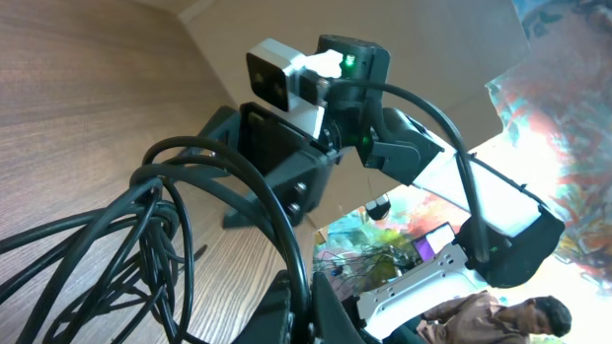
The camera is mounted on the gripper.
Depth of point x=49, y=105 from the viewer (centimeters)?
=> 38.4
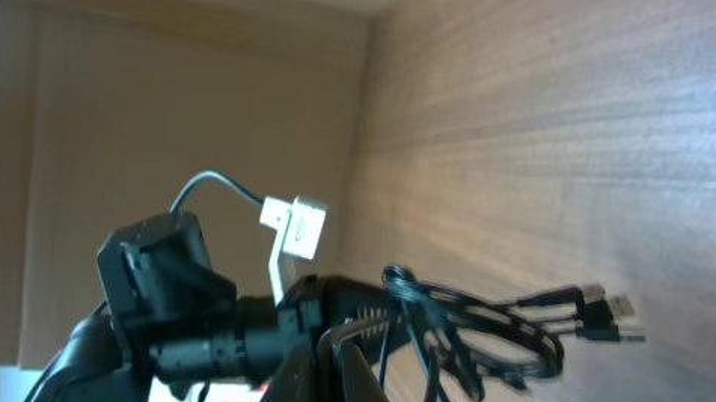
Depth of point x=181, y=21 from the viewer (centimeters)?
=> 89.5
